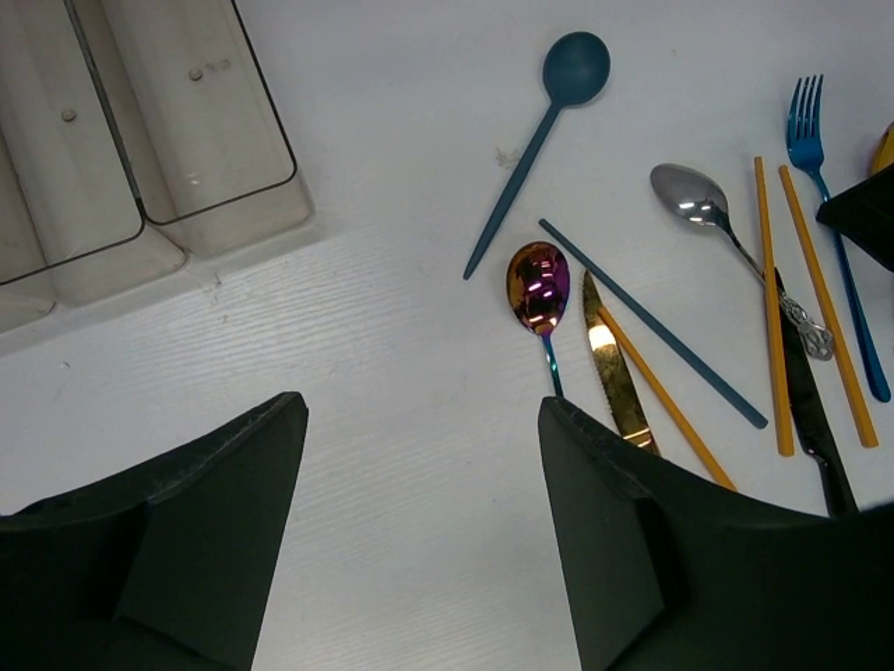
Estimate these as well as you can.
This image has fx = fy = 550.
Were the teal spoon at <531, 140> moved across to the gripper's other side, would it appear right of the gripper in the image? Answer: no
If the gripper must move away from the silver spoon at <687, 196>, should it shift left or right in this view? Answer: left
Which has less clearance from the photo's top edge, the silver spoon at <687, 196> or the gold knife at <615, 378>? Answer: the silver spoon
If this photo were placed immediately to the left of another photo, would the silver spoon at <687, 196> be closer to the join than to this photo's outer edge? Answer: yes
If the teal spoon at <531, 140> switched sides relative to the gripper, would it end up on the camera's right? Answer: no
